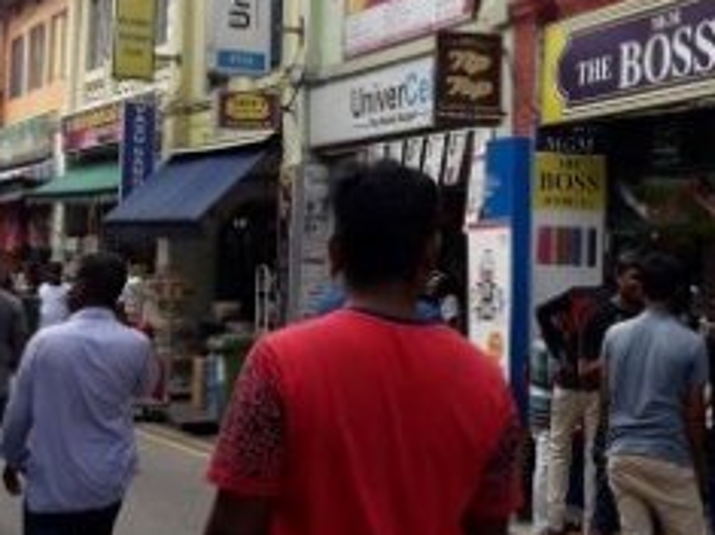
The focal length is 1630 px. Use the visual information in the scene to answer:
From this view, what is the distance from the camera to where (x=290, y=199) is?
1778cm

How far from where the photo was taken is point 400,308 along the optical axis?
293cm

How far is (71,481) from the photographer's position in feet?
19.7

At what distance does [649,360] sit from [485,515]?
14.0ft

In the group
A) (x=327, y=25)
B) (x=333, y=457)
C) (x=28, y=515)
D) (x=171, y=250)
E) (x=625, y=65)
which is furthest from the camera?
(x=171, y=250)

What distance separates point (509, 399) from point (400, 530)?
0.34 m

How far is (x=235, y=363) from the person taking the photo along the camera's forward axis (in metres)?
16.3

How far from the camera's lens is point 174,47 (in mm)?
21703

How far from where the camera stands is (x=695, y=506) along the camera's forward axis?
7.16 metres

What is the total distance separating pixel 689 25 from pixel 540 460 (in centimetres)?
320

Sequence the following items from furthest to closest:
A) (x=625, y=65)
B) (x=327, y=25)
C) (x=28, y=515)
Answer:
(x=327, y=25) > (x=625, y=65) > (x=28, y=515)

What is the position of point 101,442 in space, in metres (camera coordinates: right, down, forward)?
(-0.95, 0.65, 6.07)

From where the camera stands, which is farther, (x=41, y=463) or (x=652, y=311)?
(x=652, y=311)

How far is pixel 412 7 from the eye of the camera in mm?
15351

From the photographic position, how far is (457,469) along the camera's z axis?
2.92 meters

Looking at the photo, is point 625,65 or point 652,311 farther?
point 625,65

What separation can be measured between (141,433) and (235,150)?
417cm

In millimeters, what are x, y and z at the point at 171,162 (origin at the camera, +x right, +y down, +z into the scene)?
(-2414, -1368, 21107)

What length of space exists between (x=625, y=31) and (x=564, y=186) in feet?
4.56

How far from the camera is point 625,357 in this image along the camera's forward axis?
7246 millimetres

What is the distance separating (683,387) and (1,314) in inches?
189

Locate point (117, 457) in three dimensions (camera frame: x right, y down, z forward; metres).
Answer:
(-0.90, 0.71, 6.12)

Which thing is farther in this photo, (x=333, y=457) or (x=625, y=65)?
(x=625, y=65)
